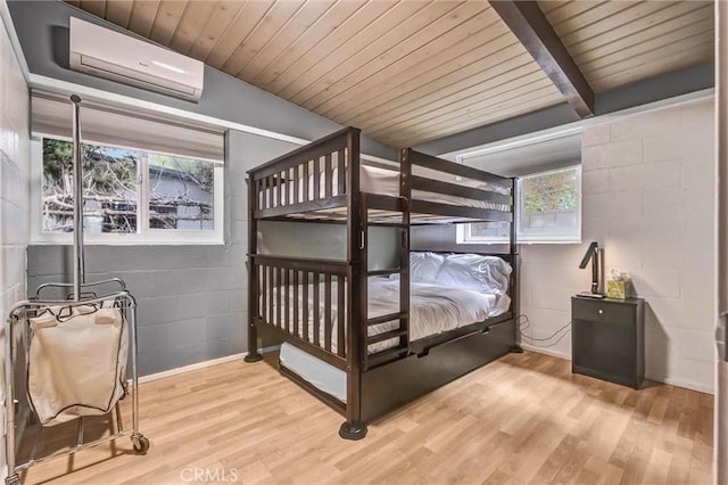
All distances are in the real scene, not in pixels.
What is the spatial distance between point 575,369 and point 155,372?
3256 mm

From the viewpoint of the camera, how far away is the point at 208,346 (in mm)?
2717

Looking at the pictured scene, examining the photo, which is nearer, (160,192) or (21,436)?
(21,436)

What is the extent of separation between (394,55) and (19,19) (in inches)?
94.7

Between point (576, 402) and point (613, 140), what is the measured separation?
2040 mm

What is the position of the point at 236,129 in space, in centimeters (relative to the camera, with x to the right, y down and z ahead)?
(-114, -101, 289)

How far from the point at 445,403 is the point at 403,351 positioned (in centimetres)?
46

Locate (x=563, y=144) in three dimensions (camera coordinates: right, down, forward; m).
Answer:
(1.85, -0.91, 3.00)

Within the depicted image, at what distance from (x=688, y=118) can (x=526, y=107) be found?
1134 mm

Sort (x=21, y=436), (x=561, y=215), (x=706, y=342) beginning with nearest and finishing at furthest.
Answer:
1. (x=21, y=436)
2. (x=706, y=342)
3. (x=561, y=215)

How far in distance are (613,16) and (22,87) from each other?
11.3 ft

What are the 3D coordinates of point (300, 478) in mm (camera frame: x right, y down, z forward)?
(-279, 1042, 1429)

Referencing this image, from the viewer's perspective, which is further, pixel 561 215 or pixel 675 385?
pixel 561 215

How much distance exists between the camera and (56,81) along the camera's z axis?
2.11 meters

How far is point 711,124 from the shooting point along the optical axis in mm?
2201

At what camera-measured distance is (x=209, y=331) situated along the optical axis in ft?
8.96

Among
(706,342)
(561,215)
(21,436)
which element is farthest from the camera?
(561,215)

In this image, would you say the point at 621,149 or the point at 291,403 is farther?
the point at 621,149

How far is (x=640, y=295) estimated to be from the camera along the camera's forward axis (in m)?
2.49

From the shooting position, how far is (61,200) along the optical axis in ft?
7.23

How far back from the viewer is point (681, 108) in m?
2.31

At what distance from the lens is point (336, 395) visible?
6.47ft

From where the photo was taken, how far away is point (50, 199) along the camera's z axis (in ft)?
7.12
